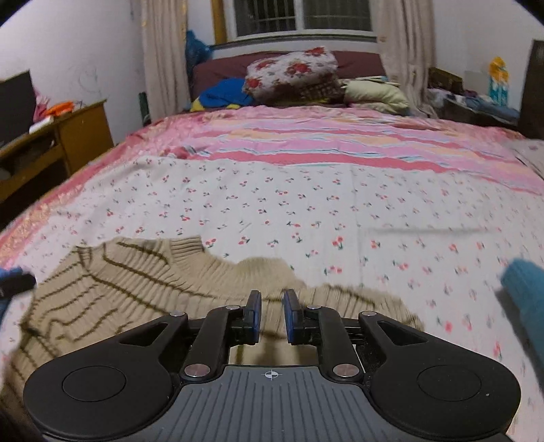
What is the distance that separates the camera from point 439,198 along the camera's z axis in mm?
344

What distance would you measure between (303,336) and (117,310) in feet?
0.653

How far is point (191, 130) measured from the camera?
78.8 cm

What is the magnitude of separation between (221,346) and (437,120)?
110.5 centimetres

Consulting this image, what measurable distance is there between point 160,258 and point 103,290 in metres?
0.076

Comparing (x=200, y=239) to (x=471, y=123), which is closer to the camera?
(x=200, y=239)

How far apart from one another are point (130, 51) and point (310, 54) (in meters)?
1.610

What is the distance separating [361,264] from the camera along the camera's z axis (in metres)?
0.256

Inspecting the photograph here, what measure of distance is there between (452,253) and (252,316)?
0.893 feet

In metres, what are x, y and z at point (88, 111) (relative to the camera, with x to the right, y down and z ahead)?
(-0.989, -0.665, 0.980)

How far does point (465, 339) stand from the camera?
0.536ft

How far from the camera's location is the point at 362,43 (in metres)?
1.475

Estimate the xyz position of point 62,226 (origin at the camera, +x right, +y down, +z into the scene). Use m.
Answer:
(-0.418, -0.017, 0.377)

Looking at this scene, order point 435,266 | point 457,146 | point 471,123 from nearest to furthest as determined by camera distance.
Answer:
point 435,266 → point 457,146 → point 471,123

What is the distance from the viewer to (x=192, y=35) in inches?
64.79

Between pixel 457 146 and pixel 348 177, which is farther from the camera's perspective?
pixel 457 146

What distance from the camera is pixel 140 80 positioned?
5.873ft

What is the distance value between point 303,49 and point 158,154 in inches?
66.71

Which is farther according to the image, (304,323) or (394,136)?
(394,136)

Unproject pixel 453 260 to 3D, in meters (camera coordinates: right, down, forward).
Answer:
(0.211, 0.029, 0.242)

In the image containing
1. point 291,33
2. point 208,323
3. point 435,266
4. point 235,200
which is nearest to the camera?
point 208,323

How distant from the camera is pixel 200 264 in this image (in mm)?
257

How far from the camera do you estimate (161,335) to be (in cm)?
7.0
